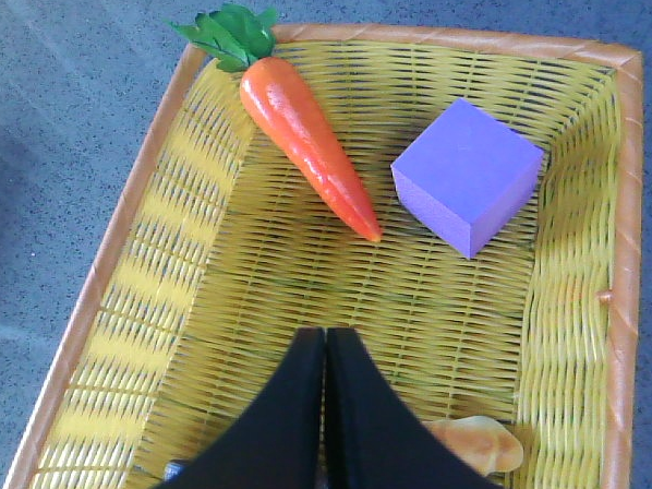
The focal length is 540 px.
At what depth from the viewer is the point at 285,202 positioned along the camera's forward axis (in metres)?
0.384

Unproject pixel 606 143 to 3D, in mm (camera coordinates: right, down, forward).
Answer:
(161, -58, 310)

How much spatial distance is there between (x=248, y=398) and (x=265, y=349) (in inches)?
1.25

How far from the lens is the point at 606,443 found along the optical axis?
0.248m

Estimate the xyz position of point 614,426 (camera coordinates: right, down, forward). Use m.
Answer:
(0.131, 0.082, 0.248)

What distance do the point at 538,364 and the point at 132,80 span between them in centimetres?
39.1

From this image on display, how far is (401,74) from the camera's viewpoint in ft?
1.170

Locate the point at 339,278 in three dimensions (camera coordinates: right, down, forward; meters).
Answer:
(0.009, 0.023, 0.359)

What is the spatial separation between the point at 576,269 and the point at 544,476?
0.110 meters

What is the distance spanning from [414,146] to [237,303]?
0.157 m

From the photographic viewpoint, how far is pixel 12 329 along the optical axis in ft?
1.317

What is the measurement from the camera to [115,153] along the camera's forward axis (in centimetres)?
44.2

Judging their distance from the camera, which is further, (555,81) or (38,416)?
(555,81)

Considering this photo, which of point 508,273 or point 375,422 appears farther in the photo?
point 508,273

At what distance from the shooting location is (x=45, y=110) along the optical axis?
1.545ft

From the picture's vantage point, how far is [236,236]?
1.252 ft

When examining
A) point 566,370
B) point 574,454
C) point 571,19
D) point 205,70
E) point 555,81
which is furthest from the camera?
point 571,19

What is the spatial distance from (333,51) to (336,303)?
16.7cm

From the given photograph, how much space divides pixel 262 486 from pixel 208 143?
337mm

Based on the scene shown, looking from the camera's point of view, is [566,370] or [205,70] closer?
[566,370]

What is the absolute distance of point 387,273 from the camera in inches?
13.96

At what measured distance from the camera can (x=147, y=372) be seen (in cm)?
34.0

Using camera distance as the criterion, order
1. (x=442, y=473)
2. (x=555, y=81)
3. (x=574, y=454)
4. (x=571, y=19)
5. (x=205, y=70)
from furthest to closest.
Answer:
(x=571, y=19) → (x=205, y=70) → (x=555, y=81) → (x=574, y=454) → (x=442, y=473)
